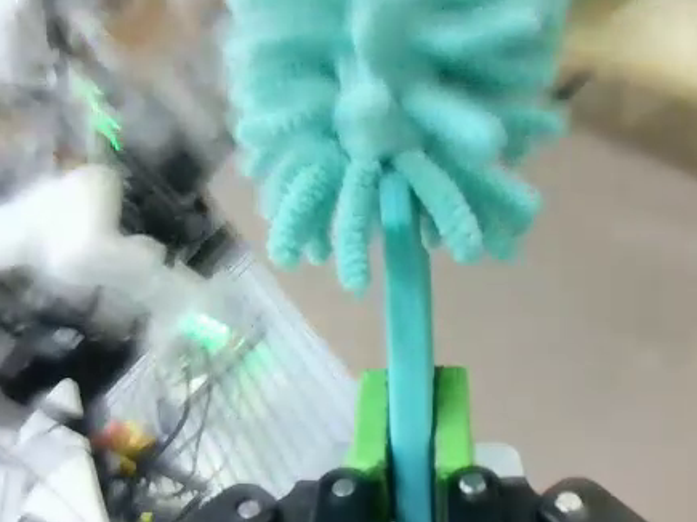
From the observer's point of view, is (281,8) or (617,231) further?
(617,231)

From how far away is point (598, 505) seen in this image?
0.085m

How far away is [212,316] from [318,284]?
1.083 feet

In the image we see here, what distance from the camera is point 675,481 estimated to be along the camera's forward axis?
1.412 ft

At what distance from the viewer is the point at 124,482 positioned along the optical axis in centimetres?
99.9

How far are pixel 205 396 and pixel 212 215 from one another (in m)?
1.645

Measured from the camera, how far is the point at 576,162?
702 mm

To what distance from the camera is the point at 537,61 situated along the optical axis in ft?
0.347

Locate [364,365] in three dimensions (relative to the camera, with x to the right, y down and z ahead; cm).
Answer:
(1.9, 12.9, 70.3)

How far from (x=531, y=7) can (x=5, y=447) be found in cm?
136.5

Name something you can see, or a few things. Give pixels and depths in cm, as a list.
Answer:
- fluffy teal duster (391,48): 10.1 cm

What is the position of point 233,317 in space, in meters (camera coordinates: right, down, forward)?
(-0.227, 0.111, 1.117)

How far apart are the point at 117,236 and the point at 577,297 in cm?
73.6

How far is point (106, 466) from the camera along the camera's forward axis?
3.275 ft

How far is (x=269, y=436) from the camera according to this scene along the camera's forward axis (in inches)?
35.78

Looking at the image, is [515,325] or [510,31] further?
[515,325]

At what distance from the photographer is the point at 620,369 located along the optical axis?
522mm

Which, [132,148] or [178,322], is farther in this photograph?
[132,148]
